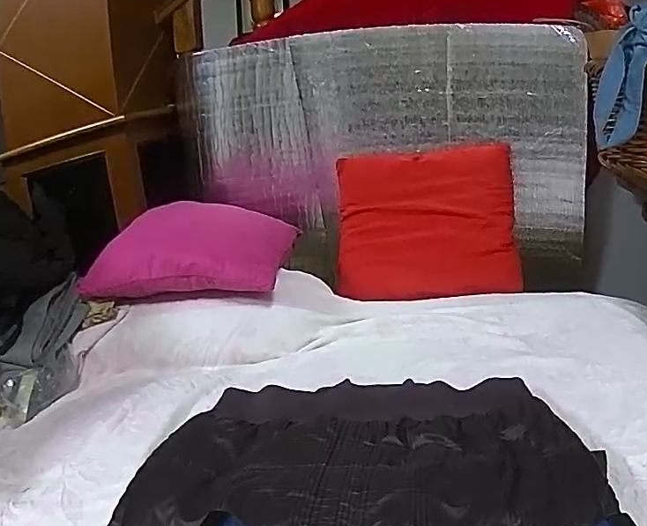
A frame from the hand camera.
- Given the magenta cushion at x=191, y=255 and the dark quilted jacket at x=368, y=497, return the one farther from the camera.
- The magenta cushion
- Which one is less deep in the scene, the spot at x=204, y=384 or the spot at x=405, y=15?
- The spot at x=204, y=384
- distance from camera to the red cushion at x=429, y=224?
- 45.1 inches
